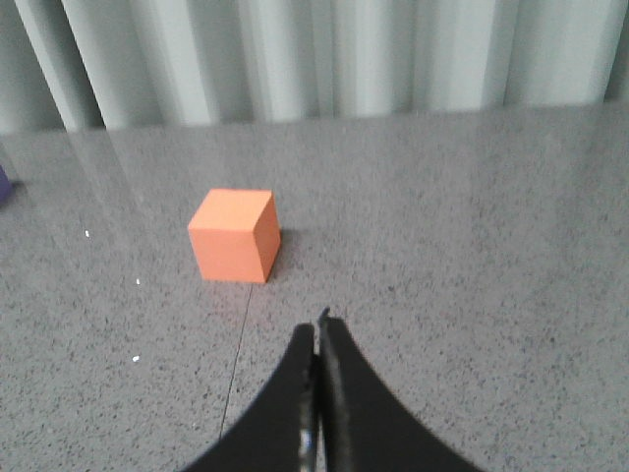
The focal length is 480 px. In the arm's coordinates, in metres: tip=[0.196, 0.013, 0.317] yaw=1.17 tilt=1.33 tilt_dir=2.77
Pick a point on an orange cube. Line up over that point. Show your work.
Orange cube: at (234, 226)
Spot straight below the gripper: below the picture
Gap right in the picture ≈ -0.088 m
Gap up in the picture ≈ 0.258 m
Picture right, in the arm's axes = (cos(yaw), sin(yaw)) = (cos(1.17), sin(1.17)) = (0.390, 0.921)
Picture up, in the arm's axes = (-sin(yaw), cos(yaw)) = (-0.921, 0.390)
Move = gap right × picture right + gap up × picture up = -0.088 × (0.390, 0.921) + 0.258 × (-0.921, 0.390) = (-0.272, 0.020) m
Target = tip + move = (0.196, 0.013) + (-0.272, 0.020) = (-0.076, 0.033) m
Length of the move = √((-0.272)² + 0.020²) = 0.273 m
Lined up before the move (within 0.02 m)? 0.273 ≥ 0.02, so no
